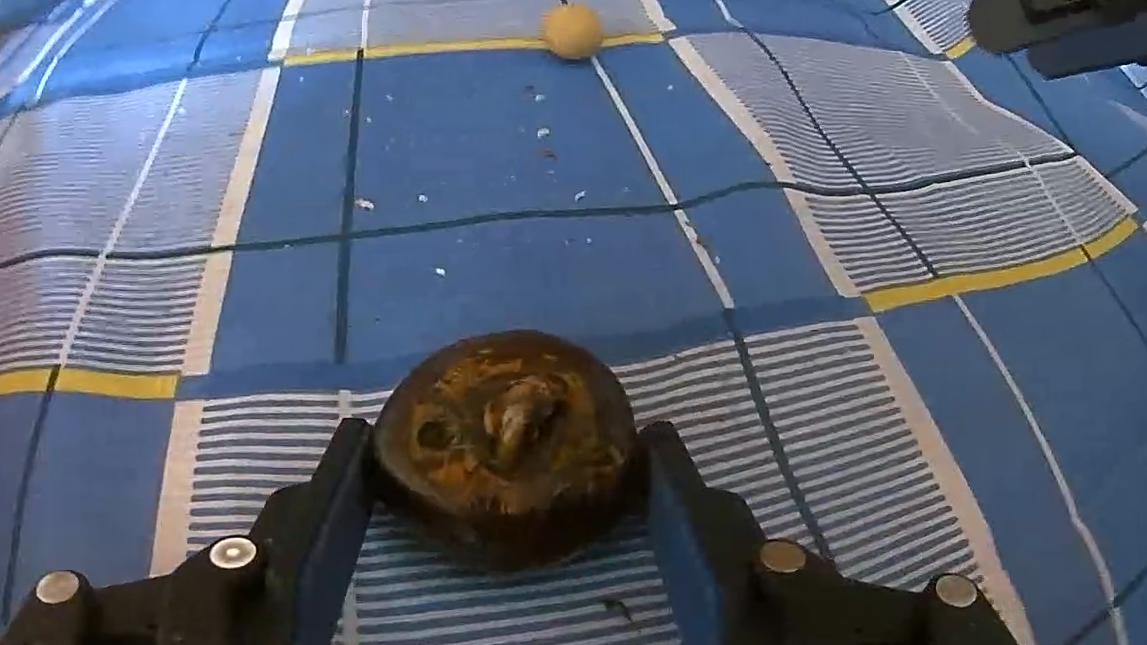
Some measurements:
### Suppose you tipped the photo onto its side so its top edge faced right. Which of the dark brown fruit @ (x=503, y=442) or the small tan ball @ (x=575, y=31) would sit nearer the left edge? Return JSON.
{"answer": "the dark brown fruit"}

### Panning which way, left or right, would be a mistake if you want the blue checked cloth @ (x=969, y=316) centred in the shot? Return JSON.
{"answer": "left"}

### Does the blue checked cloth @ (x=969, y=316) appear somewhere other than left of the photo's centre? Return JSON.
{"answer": "yes"}

